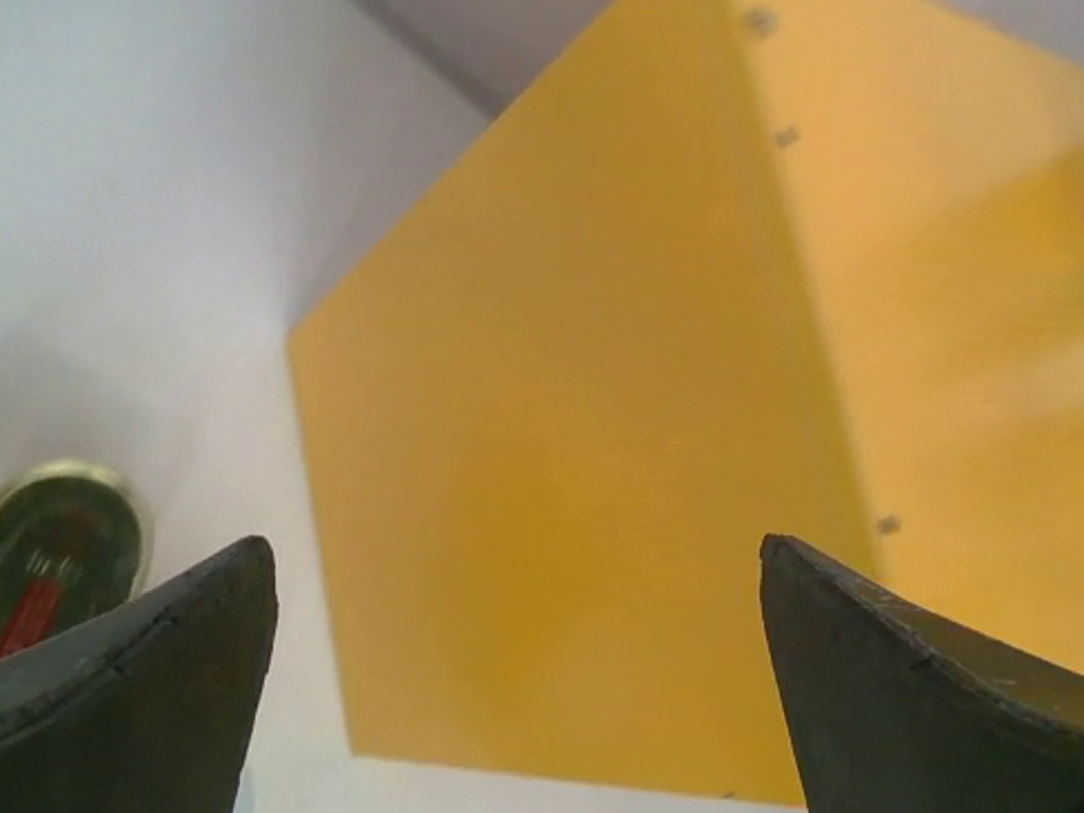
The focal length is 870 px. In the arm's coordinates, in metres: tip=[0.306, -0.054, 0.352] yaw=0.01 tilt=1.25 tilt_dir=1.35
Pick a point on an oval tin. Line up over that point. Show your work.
Oval tin: at (56, 551)
Spot straight below the gripper: (132, 669)
Error right in the picture ≈ -0.048 m
Error up in the picture ≈ 0.040 m
Picture right, in the arm's axes = (cos(yaw), sin(yaw)) = (cos(0.01), sin(0.01)) = (1.000, 0.010)
Picture up, in the arm's axes = (-sin(yaw), cos(yaw)) = (-0.010, 1.000)
Move = error right × picture right + error up × picture up = -0.048 × (1.000, 0.010) + 0.040 × (-0.010, 1.000) = (-0.048, 0.040) m
Goal = tip + move = (0.306, -0.054) + (-0.048, 0.040) = (0.258, -0.014) m
Length of the move = √((-0.048)² + 0.040²) = 0.062 m
Lined up before the move (within 0.02 m)? 0.062 ≥ 0.02, so no
